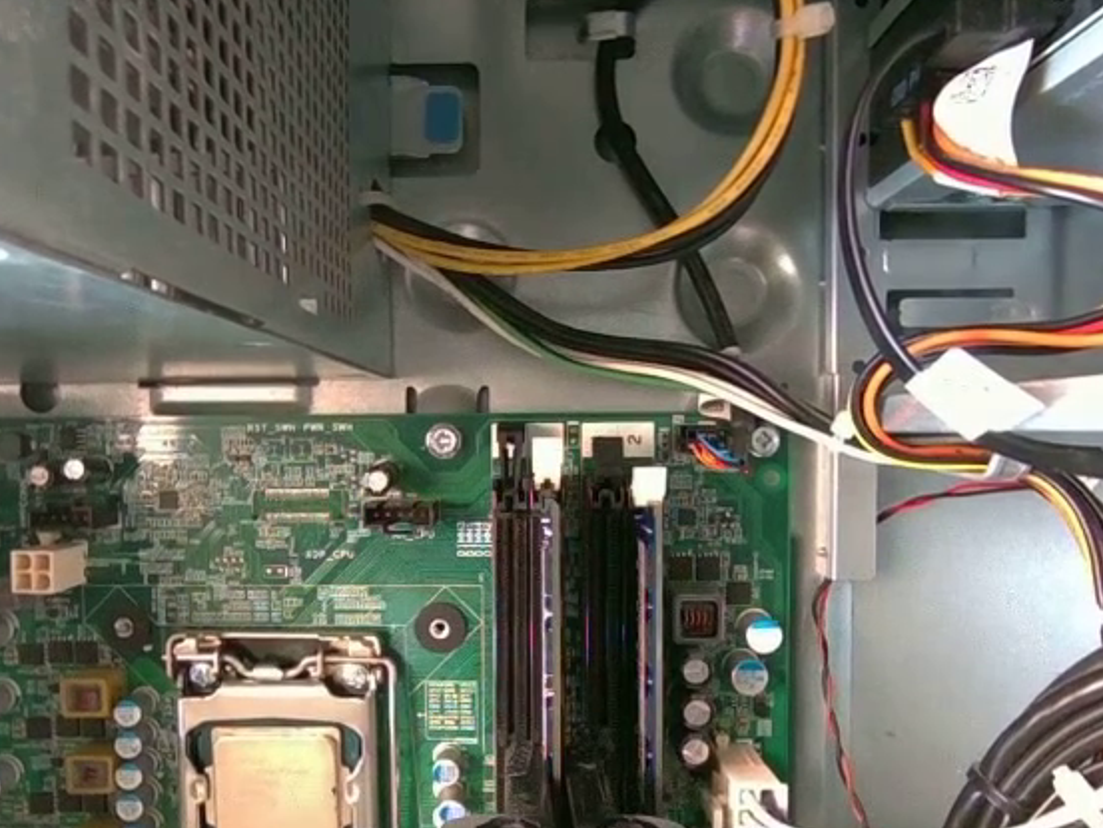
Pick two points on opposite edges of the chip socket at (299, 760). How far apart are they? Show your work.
True size ≈ 4.9 cm
Endpoints: (179, 771), (394, 753)
Apparent size = √((394 - 179)² + (771 - 753)²) = 216 px
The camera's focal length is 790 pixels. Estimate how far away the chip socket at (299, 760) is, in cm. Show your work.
Depth = focal length · true size / apparent size = 790 · 4.9 / 216 = 17.9 cm
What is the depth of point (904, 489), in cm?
19.1
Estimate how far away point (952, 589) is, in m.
0.194
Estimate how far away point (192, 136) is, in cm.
8.0
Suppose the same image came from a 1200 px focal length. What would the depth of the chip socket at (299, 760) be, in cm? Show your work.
Depth = focal length · true size / apparent size = 1200 · 4.9 / 216 = 27.2 cm
